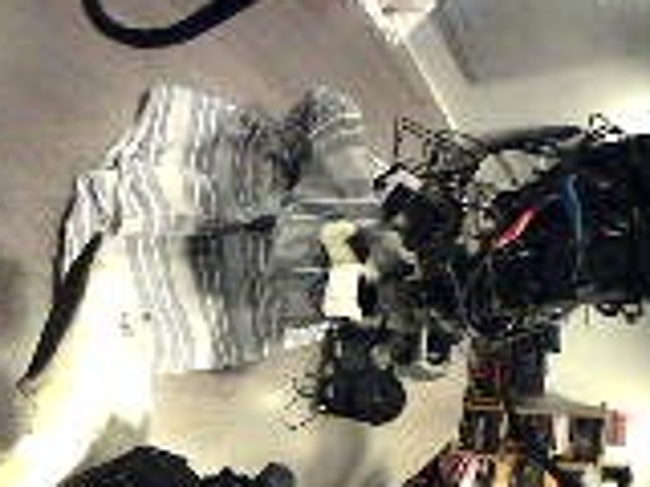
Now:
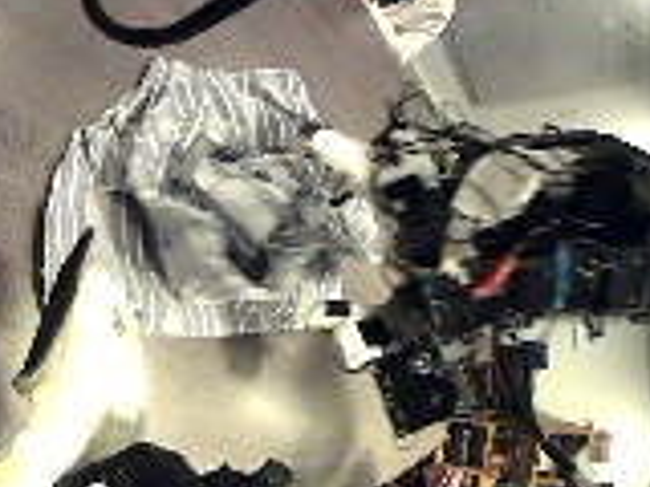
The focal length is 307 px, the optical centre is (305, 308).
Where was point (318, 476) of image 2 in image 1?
out of view
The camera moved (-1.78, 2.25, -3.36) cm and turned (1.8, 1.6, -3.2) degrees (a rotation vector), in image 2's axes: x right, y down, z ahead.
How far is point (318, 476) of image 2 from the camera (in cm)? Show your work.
Match in image 1: out of view, so can't triangulate
Depth by eye ≈ 43.4 cm
